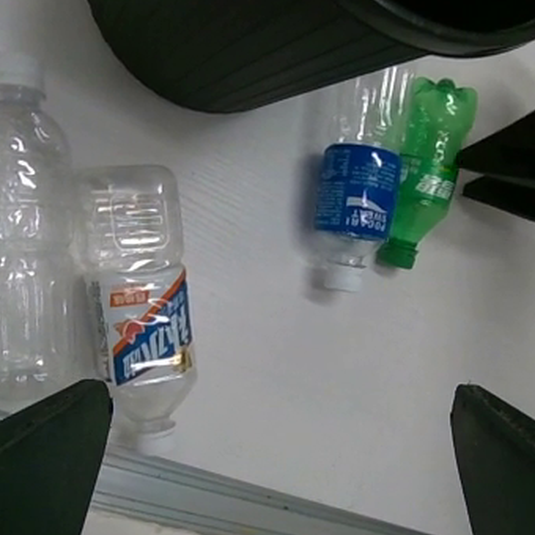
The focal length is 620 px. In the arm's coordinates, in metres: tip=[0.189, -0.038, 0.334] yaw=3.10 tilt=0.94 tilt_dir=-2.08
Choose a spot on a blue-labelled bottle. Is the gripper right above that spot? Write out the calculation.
Blue-labelled bottle: pixel (359, 184)
Going straight down, the gripper lands at: (62, 319)
Offset right in the image ≈ 0.217 m
Offset up in the image ≈ 0.098 m
Image right, in the arm's axes = (cos(yaw), sin(yaw)) = (cos(3.10), sin(3.10)) = (-0.999, 0.042)
Image up, in the arm's axes = (-sin(yaw), cos(yaw)) = (-0.042, -0.999)
Move = offset right × image right + offset up × image up = 0.217 × (-0.999, 0.042) + 0.098 × (-0.042, -0.999) = (-0.221, -0.089) m
Goal = tip + move = (0.189, -0.038) + (-0.221, -0.089) = (-0.032, -0.127) m
Length of the move = √((-0.221)² + (-0.089)²) = 0.238 m
Lined up (within 0.02 m)? 0.238 ≥ 0.02, so no
